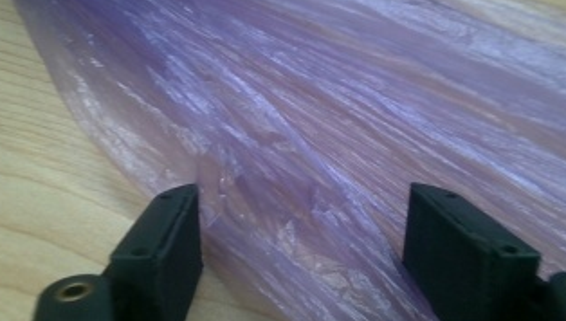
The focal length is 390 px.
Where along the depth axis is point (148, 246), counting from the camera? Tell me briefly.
The photo places point (148, 246) at a depth of 0.067 m.
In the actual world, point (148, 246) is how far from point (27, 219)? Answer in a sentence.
Measured in 3D, the distance from point (148, 246) to point (27, 219) is 0.067 m.
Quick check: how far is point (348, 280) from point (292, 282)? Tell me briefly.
The distance from point (348, 280) to point (292, 282) is 0.015 m.
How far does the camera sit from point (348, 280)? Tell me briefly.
Looking through the camera, point (348, 280) is about 0.105 m away.
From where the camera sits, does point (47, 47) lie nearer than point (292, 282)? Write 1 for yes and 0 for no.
0
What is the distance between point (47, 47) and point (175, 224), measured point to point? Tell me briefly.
distance from point (47, 47) to point (175, 224) is roughly 0.116 m
